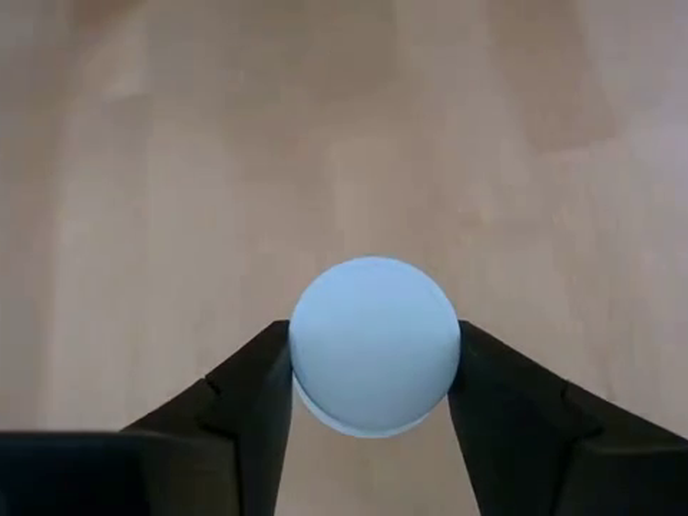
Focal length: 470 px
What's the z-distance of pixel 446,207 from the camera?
Pixel 446,207 has a depth from the camera of 8.5 inches.
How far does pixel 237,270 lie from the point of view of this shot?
Judging by eye, pixel 237,270 is 8.3 inches from the camera.
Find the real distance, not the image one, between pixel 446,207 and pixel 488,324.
The actual distance between pixel 446,207 and pixel 488,324 is close to 2.2 inches.
